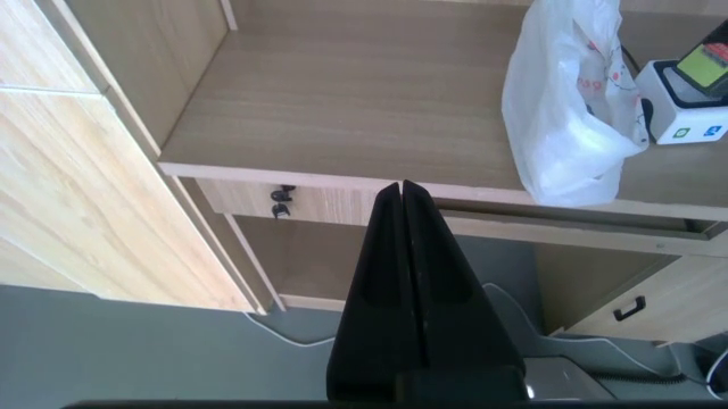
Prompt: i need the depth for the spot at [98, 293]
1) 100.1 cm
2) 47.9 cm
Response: 1

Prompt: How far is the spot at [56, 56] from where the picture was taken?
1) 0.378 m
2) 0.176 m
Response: 1

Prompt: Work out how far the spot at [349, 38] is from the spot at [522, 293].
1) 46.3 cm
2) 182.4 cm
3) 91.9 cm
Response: 3

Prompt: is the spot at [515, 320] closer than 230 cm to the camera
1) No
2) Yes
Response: 2

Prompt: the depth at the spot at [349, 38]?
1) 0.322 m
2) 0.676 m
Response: 2

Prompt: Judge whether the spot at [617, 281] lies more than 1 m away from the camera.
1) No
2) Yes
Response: 1

